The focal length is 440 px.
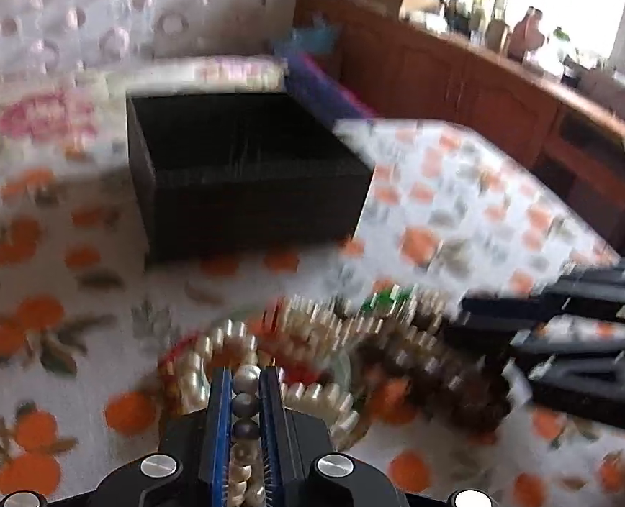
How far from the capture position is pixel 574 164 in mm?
1182

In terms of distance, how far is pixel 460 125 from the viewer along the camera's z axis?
1.53 meters

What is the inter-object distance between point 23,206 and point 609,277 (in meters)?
0.37

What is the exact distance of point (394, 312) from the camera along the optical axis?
0.23 metres

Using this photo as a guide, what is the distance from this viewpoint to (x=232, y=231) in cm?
24.2

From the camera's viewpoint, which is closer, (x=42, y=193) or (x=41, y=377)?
(x=41, y=377)

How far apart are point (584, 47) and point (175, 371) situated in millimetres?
1985

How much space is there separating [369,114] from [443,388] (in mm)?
1138

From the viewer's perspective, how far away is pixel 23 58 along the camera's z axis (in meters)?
1.56

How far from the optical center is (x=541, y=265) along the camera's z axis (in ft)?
1.07

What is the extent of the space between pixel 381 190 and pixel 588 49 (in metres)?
1.74

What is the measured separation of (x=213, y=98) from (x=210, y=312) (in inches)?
6.87

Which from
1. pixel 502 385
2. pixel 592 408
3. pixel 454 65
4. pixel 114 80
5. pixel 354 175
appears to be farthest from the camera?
pixel 454 65

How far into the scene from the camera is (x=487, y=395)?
0.20m

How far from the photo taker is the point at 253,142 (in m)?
0.34

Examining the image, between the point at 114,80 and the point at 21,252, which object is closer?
the point at 21,252

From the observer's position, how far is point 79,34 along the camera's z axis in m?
1.65

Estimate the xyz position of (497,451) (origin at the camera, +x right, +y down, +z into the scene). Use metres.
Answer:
(0.095, 0.096, 0.191)

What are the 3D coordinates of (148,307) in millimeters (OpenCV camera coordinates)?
(-83, 28, 215)

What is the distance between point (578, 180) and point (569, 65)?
0.54 m

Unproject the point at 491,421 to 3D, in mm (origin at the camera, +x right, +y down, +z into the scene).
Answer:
(92, 81, 197)

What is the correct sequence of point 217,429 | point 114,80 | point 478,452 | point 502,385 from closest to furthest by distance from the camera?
point 217,429, point 478,452, point 502,385, point 114,80

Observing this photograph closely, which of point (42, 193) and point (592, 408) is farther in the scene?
point (42, 193)
